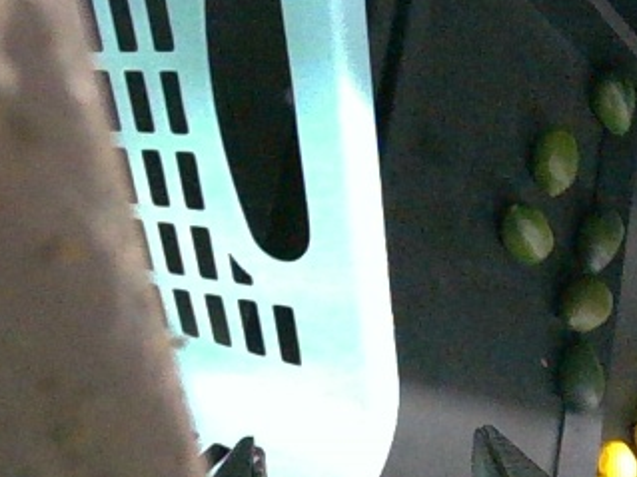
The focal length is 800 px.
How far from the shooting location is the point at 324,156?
0.220 m

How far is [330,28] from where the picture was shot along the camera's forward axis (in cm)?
20.4

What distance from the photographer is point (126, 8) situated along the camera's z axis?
0.246 meters

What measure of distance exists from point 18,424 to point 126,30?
0.217 metres

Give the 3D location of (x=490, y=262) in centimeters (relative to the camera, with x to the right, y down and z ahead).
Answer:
(18.4, 2.3, 88.0)

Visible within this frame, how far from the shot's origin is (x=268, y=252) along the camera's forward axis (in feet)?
0.863

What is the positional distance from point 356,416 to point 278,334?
0.035m

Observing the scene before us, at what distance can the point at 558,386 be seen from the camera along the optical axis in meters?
0.953

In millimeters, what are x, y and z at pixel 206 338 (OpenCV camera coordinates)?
(-38, 33, 276)

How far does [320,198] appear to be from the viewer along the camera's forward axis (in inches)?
8.90

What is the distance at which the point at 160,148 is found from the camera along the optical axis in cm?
26.0

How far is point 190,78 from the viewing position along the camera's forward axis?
0.800ft

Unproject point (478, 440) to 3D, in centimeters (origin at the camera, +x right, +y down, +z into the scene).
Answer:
(1.8, 2.3, 9.4)

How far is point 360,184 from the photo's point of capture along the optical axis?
8.67 inches
